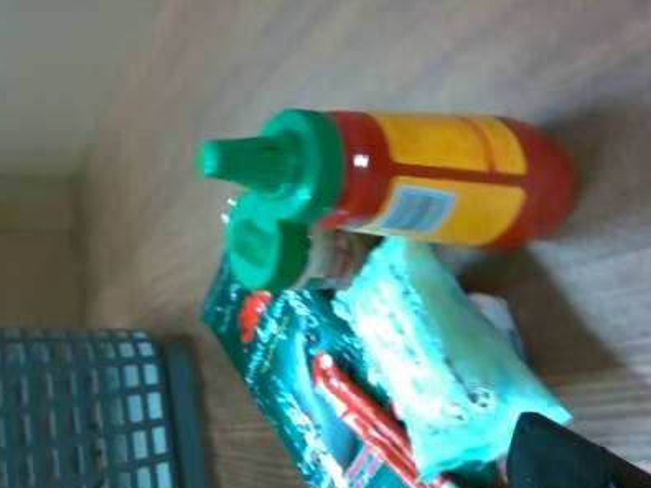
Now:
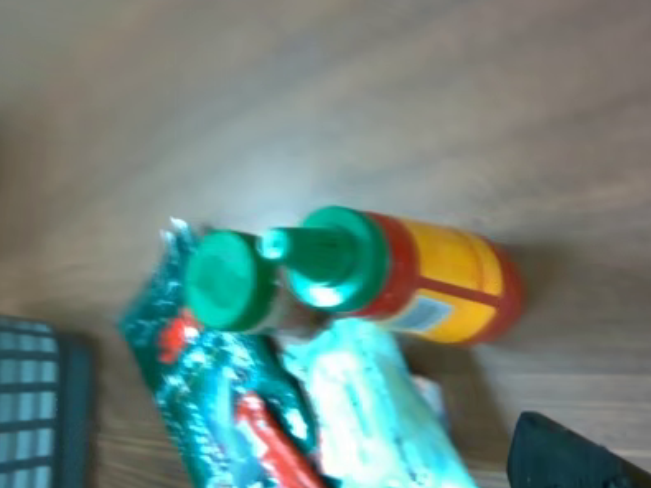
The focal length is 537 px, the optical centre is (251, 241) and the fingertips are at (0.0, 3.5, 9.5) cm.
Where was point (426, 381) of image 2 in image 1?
[485, 298]
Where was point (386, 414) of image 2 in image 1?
[431, 335]
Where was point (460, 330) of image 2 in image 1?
[485, 223]
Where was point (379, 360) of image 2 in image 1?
[416, 280]
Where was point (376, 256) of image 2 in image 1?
[325, 148]
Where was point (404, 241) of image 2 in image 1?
[364, 128]
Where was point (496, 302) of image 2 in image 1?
[520, 181]
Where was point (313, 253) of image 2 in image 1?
[249, 160]
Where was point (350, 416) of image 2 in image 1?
[397, 346]
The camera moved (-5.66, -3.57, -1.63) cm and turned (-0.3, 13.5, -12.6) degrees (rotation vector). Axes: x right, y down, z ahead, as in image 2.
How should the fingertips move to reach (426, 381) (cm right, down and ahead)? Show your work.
Match in image 1: (485, 298)
Lens distortion: small
Without the rotation = (485, 298) rotated by (0.3, -13.5, 12.6) degrees = (331, 325)
Parallax in x = 331 − 426 = -95 px
Pixels from centre = 331 − 251 = 80 px
Depth = (focal length × move right − pixels from centre × move ahead) ÷ parallax = (537 × (-5.66) − 80 × (-1.63)) ÷ (-95) = (-3039.42 − (-130.4)) ÷ (-95) = -2909.02 ÷ (-95) = 30.6 cm
Right of the camera = (x − centre x) × depth ÷ focal length = (426 − 251) × 30.6 ÷ 537 = 10.0 cm
Down from the camera = (y − centre y) × depth ÷ focal length = (381 − 241) × 30.6 ÷ 537 = 8.0 cm
From the fingertips = (right, down, depth) − fingertips = (10.0, 8.0, 30.6) − (0.0, 3.5, 9.5) = (10.0, 4.5, 21.1) cm
Would the fingertips close on that exact spot? no
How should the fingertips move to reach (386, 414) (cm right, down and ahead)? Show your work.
Match in image 1: (431, 335)
Lens distortion: small
Without the rotation = (431, 335) rotated by (0.3, -13.5, 12.6) degrees = (276, 350)
Parallax in x = 276 − 386 = -110 px
Pixels from centre = 276 − 251 = 25 px
Depth = (focal length × move right − pixels from centre × move ahead) ÷ parallax = (537 × (-5.66) − 25 × (-1.63)) ÷ (-110) = (-3039.42 − (-40.75)) ÷ (-110) = -2998.67 ÷ (-110) = 27.3 cm
Right of the camera = (x − centre x) × depth ÷ focal length = (386 − 251) × 27.3 ÷ 537 = 6.9 cm
Down from the camera = (y − centre y) × depth ÷ focal length = (414 − 241) × 27.3 ÷ 537 = 8.8 cm
From the fingertips = (right, down, depth) − fingertips = (6.9, 8.8, 27.3) − (0.0, 3.5, 9.5) = (6.9, 5.3, 17.8) cm
Would the fingertips close on that exact spot? no
